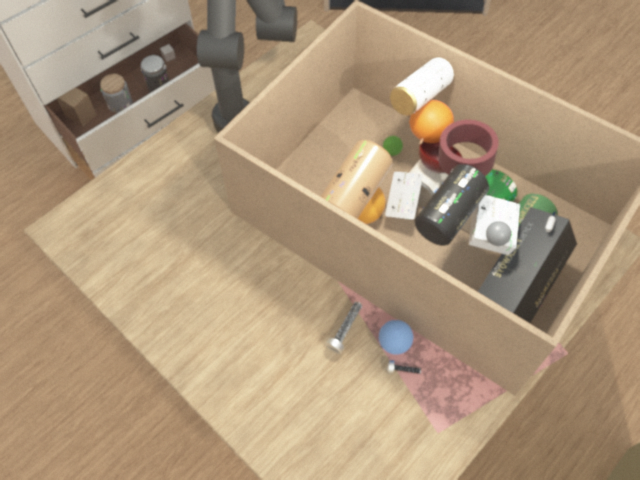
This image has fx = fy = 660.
- What's the distance to the can located at (421, 86) from the camera position? Report lengths in cm.
- roughly 110 cm
- The spot at (408, 399) closer than the spot at (414, 64)?
- yes
- Work out how far the card located at (404, 195) is from the camera's viewpoint. Report lengths in cm.
- roughly 119 cm
- depth of the spot at (520, 233)
Report lengths in cm.
- roughly 107 cm
- how far away is the ball located at (393, 145) from the camera in this shot
Report lengths in cm.
- roughly 127 cm
